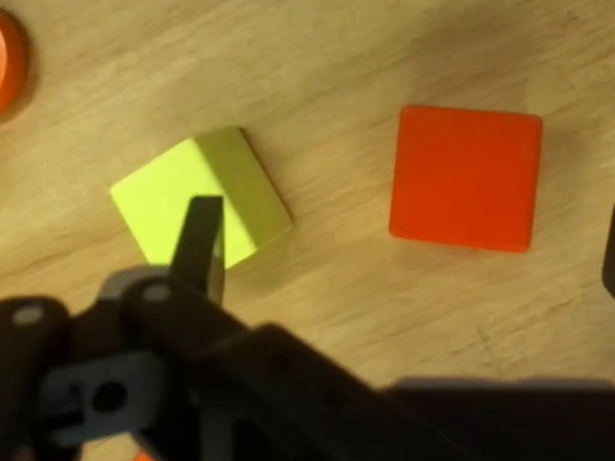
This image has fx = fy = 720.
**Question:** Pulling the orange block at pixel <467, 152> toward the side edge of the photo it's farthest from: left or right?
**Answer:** left

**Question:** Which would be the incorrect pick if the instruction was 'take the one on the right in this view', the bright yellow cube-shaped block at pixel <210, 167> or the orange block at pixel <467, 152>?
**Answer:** the bright yellow cube-shaped block

